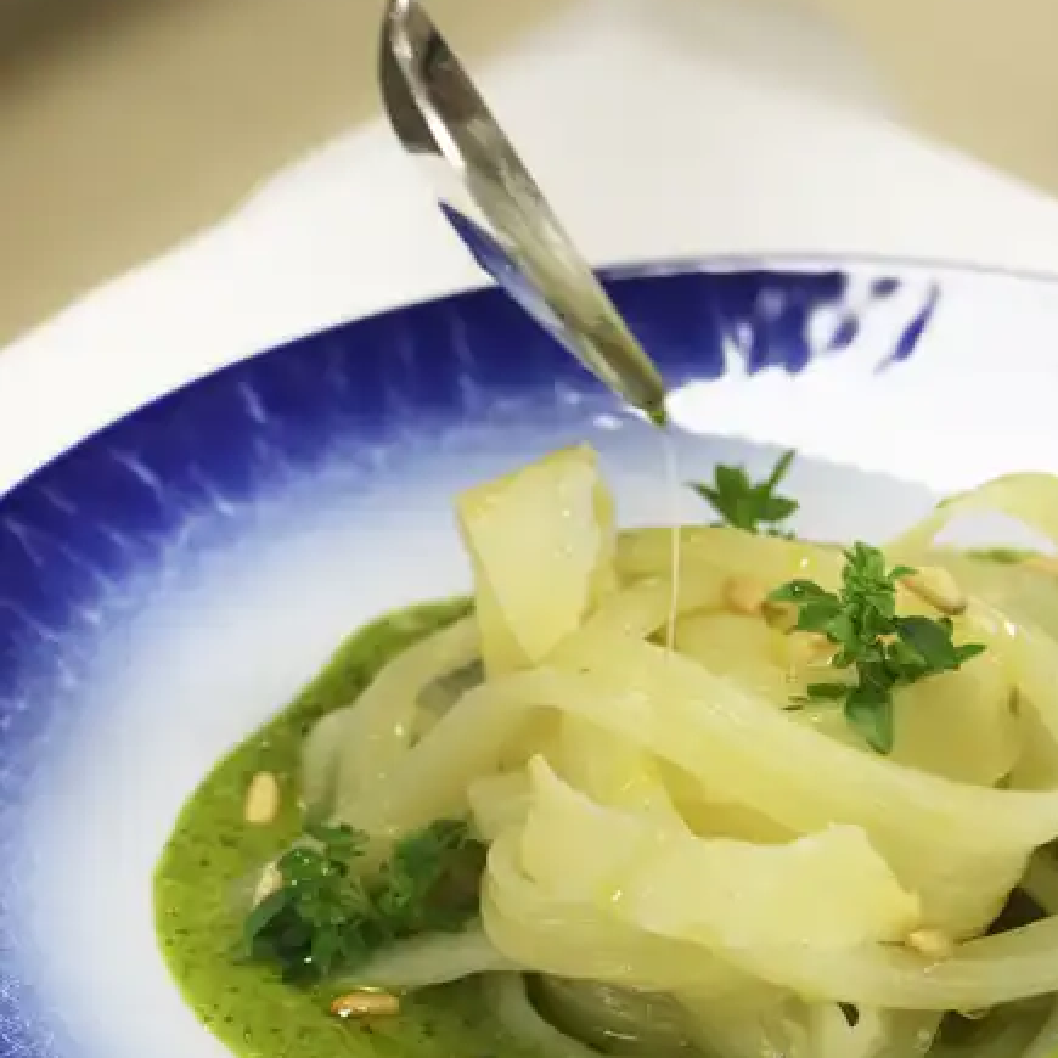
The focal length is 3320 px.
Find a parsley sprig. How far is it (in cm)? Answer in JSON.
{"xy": [356, 901], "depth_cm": 56.6}
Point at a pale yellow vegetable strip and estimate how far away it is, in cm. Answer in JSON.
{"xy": [743, 767], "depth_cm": 54.4}
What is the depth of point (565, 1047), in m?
0.556
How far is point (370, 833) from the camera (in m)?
0.582
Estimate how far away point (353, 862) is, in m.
0.576
